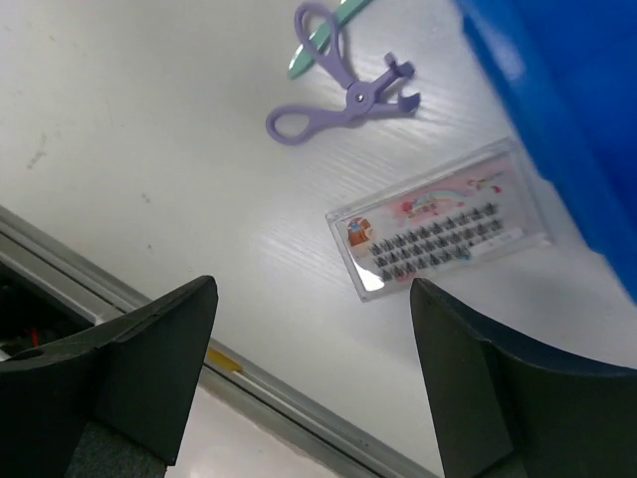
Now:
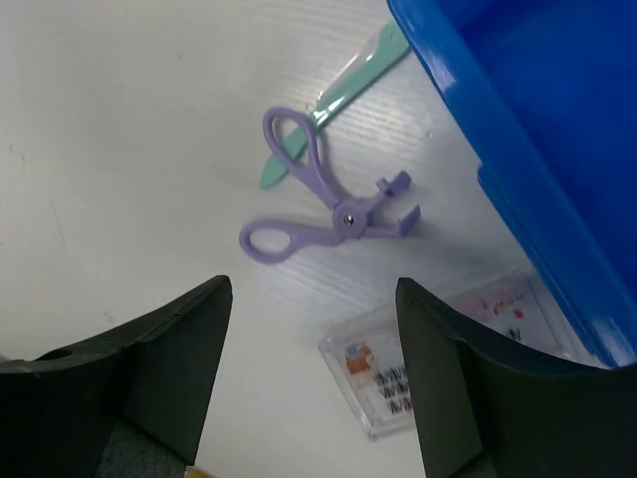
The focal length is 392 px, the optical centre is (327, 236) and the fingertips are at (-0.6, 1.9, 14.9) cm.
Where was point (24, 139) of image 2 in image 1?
[87, 38]
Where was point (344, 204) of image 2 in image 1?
[357, 84]
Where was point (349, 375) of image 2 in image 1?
[350, 248]
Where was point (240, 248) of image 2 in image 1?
[266, 132]
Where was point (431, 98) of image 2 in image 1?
out of view
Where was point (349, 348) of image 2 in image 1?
[352, 222]
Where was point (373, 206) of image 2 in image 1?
[380, 84]
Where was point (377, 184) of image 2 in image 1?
[385, 59]
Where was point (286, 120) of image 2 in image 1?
[314, 17]
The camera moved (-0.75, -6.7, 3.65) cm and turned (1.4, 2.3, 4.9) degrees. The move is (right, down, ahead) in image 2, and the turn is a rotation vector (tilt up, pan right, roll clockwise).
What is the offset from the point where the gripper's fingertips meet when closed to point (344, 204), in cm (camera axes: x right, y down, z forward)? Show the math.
Match in image 1: (357, 84)
Lens distortion: small
Without the rotation = (357, 84) rotated by (-1.4, -2.3, -4.9) degrees = (328, 94)
Shift in y = 94 - 204 = -110 px
Pixels from centre = 94 - 236 = -142 px
Depth = (focal length · move down - pixels from centre · move ahead) / shift = (392 · (-6.7) - (-142) · 3.65) / (-110) = (-2626.4 - (-518.3)) / (-110) = -2108.1 / (-110) = 19.2 cm
Right of the camera = (x - centre x) · depth / focal length = (344 - 327) · 19.2 / 392 = 0.8 cm
Down from the camera = (y - centre y) · depth / focal length = (204 - 236) · 19.2 / 392 = -1.6 cm
From the fingertips = (right, down, depth) - fingertips = (0.8, -1.6, 19.2) - (-0.6, 1.9, 14.9) = (1.4, -3.5, 4.3) cm
Would the fingertips close on that exact spot? no
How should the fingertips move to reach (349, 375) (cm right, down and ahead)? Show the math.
Match in image 1: (350, 248)
Lens distortion: small
Without the rotation = (350, 248) rotated by (-1.4, -2.3, -4.9) degrees = (336, 256)
Shift in y = 256 - 375 = -119 px
Pixels from centre = 256 - 236 = 20 px
Depth = (focal length · move down - pixels from centre · move ahead) / shift = (392 · (-6.7) - 20 · 3.65) / (-119) = (-2626.4 - 73) / (-119) = -2699.4 / (-119) = 22.7 cm
Right of the camera = (x - centre x) · depth / focal length = (349 - 327) · 22.7 / 392 = 1.3 cm
Down from the camera = (y - centre y) · depth / focal length = (375 - 236) · 22.7 / 392 = 8.0 cm
From the fingertips = (right, down, depth) - fingertips = (1.3, 8.0, 22.7) - (-0.6, 1.9, 14.9) = (1.9, 6.1, 7.8) cm
Would the fingertips close on that exact spot? no
